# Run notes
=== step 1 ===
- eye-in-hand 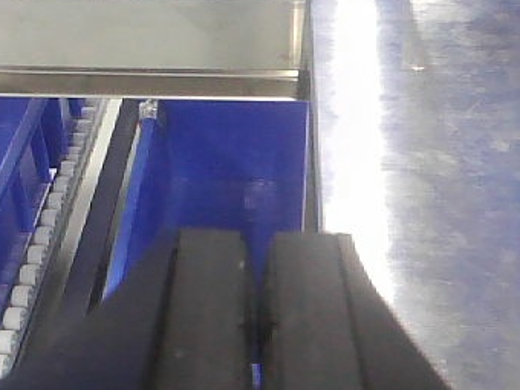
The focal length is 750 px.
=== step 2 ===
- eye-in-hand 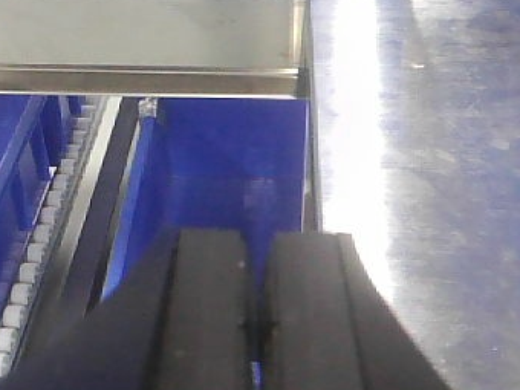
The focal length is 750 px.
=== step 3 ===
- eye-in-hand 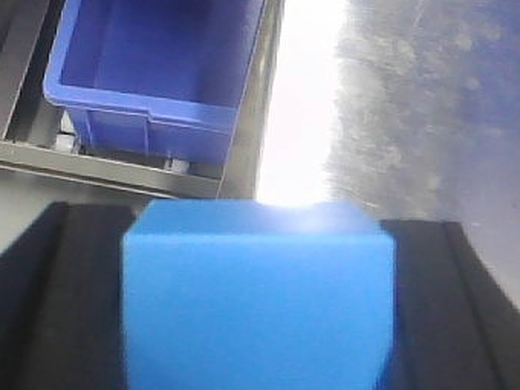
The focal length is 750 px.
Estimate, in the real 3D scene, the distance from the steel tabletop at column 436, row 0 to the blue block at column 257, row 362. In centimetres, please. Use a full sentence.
A string stretched from the steel tabletop at column 436, row 0 to the blue block at column 257, row 362 would measure 30.6 cm.
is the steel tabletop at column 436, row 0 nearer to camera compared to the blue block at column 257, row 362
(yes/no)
No.
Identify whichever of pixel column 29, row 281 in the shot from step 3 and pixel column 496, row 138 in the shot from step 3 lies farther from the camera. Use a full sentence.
Checking pixel column 29, row 281 in the shot from step 3 against pixel column 496, row 138 in the shot from step 3, the farther from the camera turns out to be pixel column 496, row 138 in the shot from step 3.
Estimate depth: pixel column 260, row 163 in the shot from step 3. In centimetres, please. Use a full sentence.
The camera sees pixel column 260, row 163 in the shot from step 3 at a depth of 31.2 cm.
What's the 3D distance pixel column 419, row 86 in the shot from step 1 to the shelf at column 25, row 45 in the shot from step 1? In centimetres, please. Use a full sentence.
Pixel column 419, row 86 in the shot from step 1 and the shelf at column 25, row 45 in the shot from step 1 are 32.0 cm apart.
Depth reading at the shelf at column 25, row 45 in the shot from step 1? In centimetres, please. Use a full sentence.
The shelf at column 25, row 45 in the shot from step 1 lies at roughly 57.7 cm from the camera.
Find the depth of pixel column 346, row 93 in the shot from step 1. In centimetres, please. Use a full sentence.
The depth of pixel column 346, row 93 in the shot from step 1 is 40.9 cm.
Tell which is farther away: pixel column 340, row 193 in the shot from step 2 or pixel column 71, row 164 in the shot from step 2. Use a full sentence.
Of pixel column 340, row 193 in the shot from step 2 and pixel column 71, row 164 in the shot from step 2, the one farther from the camera is pixel column 71, row 164 in the shot from step 2.
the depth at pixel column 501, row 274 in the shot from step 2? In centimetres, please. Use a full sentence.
The image puts pixel column 501, row 274 in the shot from step 2 at a depth of 30.0 cm.
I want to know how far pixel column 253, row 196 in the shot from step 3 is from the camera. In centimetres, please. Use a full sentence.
From where the picture was taken, pixel column 253, row 196 in the shot from step 3 is about 30.8 cm away.
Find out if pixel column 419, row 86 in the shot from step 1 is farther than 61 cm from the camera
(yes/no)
No.
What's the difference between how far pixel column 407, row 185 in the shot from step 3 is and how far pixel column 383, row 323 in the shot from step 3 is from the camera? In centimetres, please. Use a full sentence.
From the camera, pixel column 407, row 185 in the shot from step 3 is more distant than pixel column 383, row 323 in the shot from step 3 by 22.1 cm.
